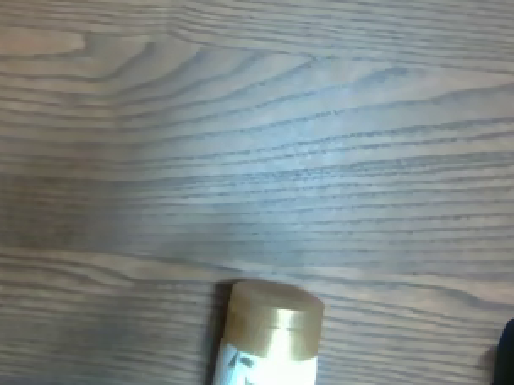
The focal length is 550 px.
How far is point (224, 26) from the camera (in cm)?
31.4
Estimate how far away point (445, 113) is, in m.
0.316
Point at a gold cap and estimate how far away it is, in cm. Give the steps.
Position in the image: (273, 313)
Edge pixels: (229, 312), (320, 329)
Apparent size = √((320 − 229)² + (329 − 312)²) = 93 px
Real size ≈ 4.5 cm
Distance = focal length × real size / apparent size = 550 × 4.5 / 93 = 26.6 cm
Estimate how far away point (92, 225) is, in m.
0.305
